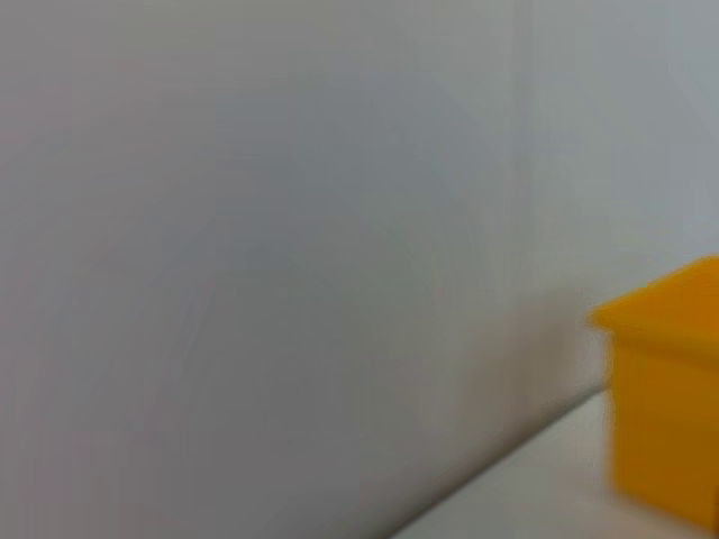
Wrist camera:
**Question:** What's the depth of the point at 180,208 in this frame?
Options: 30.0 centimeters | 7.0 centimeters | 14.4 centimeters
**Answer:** 30.0 centimeters

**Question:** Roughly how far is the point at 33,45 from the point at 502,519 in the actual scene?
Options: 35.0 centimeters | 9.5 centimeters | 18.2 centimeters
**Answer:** 35.0 centimeters

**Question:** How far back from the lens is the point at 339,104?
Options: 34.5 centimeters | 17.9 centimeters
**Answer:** 34.5 centimeters

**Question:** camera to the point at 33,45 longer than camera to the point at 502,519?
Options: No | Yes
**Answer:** No

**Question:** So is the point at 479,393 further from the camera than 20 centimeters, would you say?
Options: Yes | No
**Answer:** Yes

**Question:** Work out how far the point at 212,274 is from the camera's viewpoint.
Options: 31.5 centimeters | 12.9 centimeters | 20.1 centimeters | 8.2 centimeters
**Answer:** 31.5 centimeters

